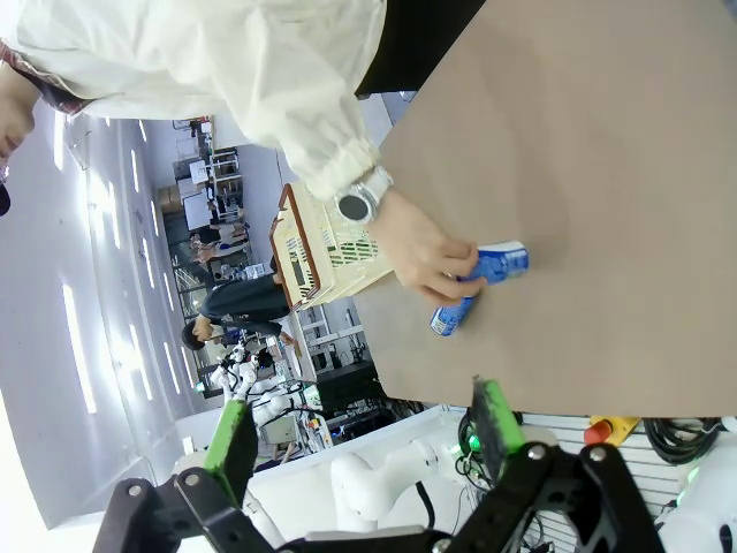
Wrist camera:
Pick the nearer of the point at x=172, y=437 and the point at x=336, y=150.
the point at x=336, y=150
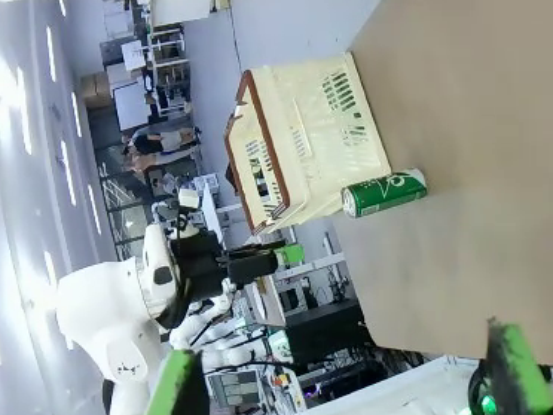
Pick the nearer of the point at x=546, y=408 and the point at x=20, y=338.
the point at x=546, y=408
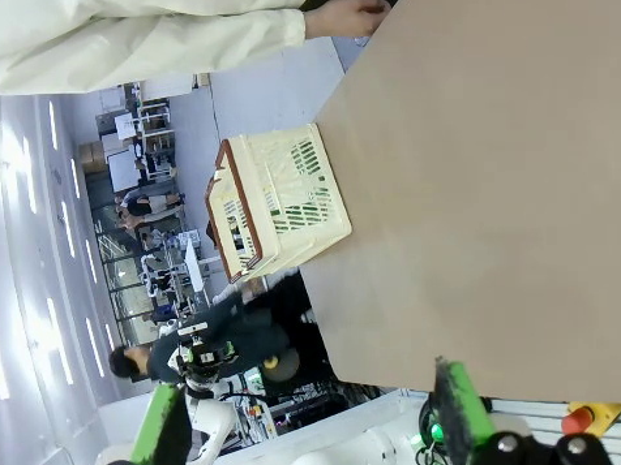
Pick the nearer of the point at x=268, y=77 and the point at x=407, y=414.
the point at x=407, y=414
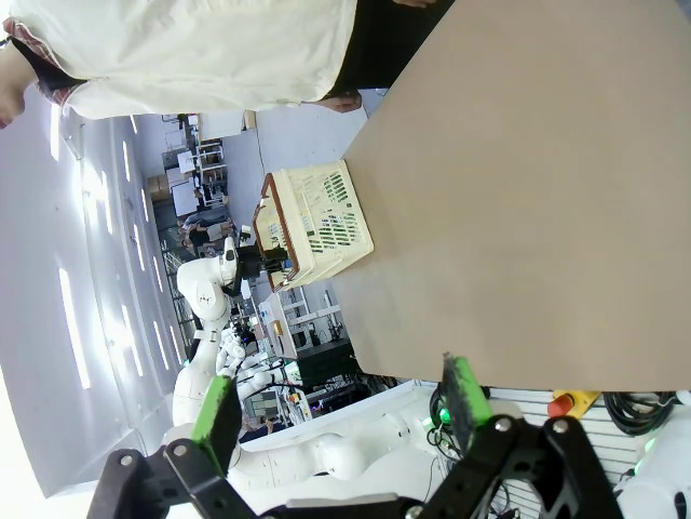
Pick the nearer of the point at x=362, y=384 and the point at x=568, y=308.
the point at x=568, y=308
